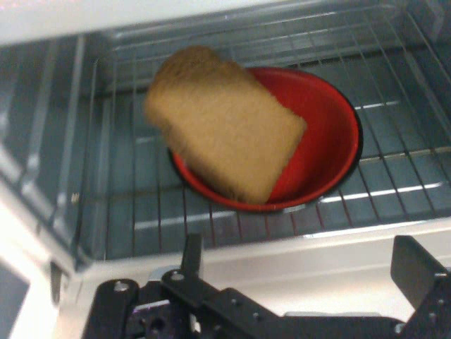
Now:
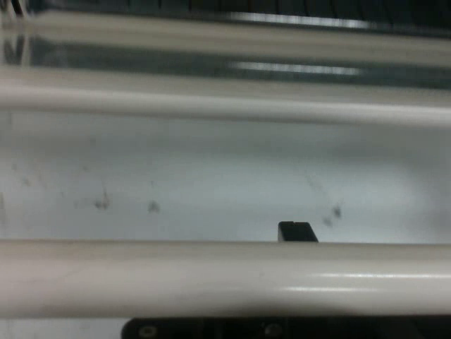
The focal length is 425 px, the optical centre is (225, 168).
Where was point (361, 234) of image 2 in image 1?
out of view
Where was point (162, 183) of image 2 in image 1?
out of view
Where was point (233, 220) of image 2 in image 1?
out of view
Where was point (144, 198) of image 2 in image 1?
out of view
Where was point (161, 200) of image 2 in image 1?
out of view
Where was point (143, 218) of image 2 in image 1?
out of view
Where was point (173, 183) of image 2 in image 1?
out of view
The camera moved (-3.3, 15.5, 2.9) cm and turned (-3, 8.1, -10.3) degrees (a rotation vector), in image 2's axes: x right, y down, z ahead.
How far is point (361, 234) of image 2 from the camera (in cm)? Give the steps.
In image 1: out of view, so can't triangulate
Depth by eye ≈ 30.6 cm
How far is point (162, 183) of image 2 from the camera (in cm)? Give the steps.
In image 1: out of view, so can't triangulate
Depth by eye ≈ 30.9 cm
